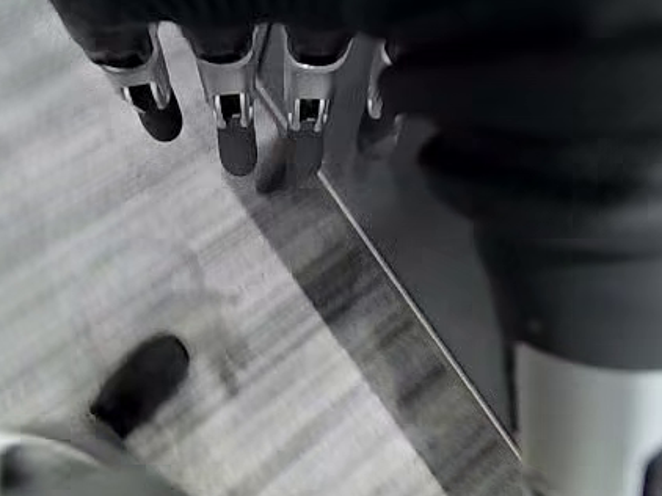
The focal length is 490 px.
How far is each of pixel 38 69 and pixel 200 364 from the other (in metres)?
0.422

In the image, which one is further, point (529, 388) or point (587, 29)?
point (529, 388)

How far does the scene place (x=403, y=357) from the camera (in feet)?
2.124

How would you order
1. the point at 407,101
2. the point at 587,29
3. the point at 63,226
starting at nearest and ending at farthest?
the point at 587,29 < the point at 407,101 < the point at 63,226

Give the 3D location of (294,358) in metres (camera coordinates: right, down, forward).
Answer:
(-0.047, 0.139, 0.617)

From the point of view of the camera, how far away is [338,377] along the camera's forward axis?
0.627m

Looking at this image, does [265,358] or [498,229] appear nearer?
[498,229]

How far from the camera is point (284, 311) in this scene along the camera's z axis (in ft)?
2.041

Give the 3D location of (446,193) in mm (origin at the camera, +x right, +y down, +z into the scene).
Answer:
(16, -8, 72)

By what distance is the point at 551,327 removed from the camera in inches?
2.77

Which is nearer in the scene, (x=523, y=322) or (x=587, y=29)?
(x=587, y=29)

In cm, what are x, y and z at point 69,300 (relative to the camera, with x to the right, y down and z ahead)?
(-30.9, 6.3, 55.8)

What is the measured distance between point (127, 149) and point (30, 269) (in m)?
0.184

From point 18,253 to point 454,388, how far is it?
56.4 centimetres

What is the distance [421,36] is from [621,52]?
0.071 feet

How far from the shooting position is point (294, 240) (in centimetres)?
63.3

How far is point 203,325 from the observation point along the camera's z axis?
59.5 cm

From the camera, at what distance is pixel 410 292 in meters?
0.664

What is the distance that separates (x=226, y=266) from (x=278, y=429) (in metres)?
0.210

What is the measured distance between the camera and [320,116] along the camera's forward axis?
16.5 centimetres

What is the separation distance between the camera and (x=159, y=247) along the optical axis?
1.953 feet

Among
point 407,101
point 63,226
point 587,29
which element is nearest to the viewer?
point 587,29
